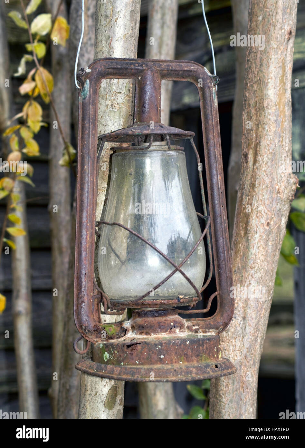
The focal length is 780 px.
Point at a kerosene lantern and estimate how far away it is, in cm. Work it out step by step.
Position in the image: (150, 235)
Edges: (143, 61), (159, 381)
Apparent size = sqrt((159 - 143)^2 + (381 - 61)^2) = 320 px
Physical size: about 31.7 cm
Depth = focal length * physical size / apparent size = 780 * 31.7 / 320 = 77.3 cm
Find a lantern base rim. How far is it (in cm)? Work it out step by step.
Position in the image: (158, 371)
Edges: (75, 367), (235, 371)
Apparent size = sqrt((235 - 75)^2 + (371 - 367)^2) = 160 px
Physical size: about 15.1 cm
Depth = focal length * physical size / apparent size = 780 * 15.1 / 160 = 73.6 cm
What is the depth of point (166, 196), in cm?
77.1
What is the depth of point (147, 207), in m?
0.764
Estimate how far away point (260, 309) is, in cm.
91.4
